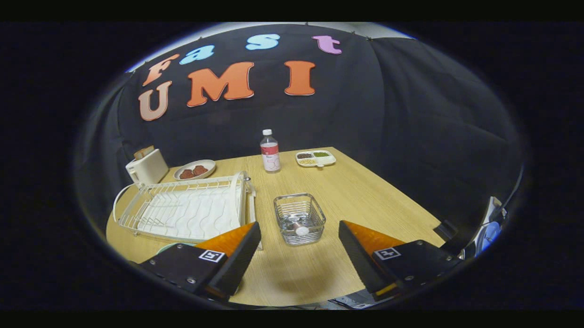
### Order the point at (409,210) and the point at (184,238) by distance to the camera: which is closest? Return JSON.
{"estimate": "point at (184,238)"}

### Which of the point at (200,216) and the point at (322,266) is at the greater distance from the camera? Return JSON.
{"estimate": "point at (200,216)"}

### Which has more distance from the camera: the point at (283,249) or the point at (200,265)? Return JSON.
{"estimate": "point at (283,249)"}

### Range to the point at (403,198)? Use centimetres. Return JSON.
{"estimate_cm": 36.9}

